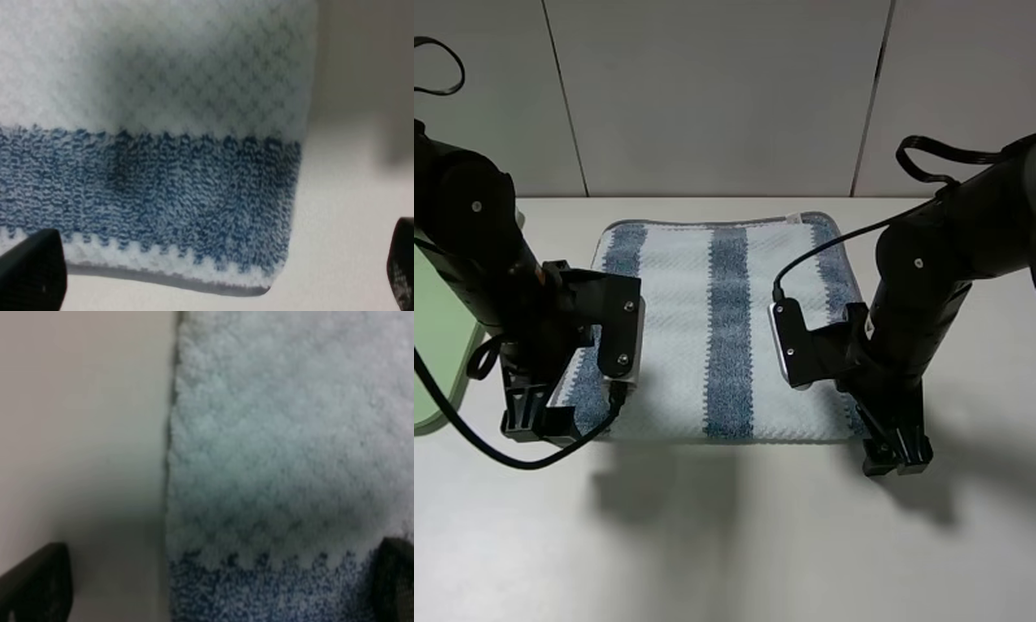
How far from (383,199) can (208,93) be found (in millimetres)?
80

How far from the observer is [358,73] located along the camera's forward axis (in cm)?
14.1

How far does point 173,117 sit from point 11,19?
0.07 m

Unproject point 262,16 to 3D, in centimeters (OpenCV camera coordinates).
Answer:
(1.9, -4.6, 13.3)

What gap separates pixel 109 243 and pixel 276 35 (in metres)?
0.10

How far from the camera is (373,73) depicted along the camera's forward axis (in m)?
0.14

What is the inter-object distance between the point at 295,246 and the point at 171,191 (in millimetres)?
58

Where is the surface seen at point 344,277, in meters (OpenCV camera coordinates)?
(0.058, 0.051, 0.165)

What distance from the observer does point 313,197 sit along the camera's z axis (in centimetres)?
15.7

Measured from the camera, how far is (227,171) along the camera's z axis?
0.14 m

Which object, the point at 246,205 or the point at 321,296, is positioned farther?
the point at 321,296

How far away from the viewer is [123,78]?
0.14 metres

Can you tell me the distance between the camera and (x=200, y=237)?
14.8 cm

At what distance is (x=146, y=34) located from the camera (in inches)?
5.40

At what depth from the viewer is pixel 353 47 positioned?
0.455ft

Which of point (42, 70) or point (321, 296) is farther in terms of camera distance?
point (321, 296)

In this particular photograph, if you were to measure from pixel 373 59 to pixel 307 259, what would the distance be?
8.2cm

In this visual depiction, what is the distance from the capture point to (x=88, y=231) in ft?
0.52

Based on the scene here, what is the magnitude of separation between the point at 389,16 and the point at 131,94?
0.09 m

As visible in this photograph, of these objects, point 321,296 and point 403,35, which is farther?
point 321,296

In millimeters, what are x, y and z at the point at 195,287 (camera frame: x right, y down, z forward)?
(-4, 51, 152)
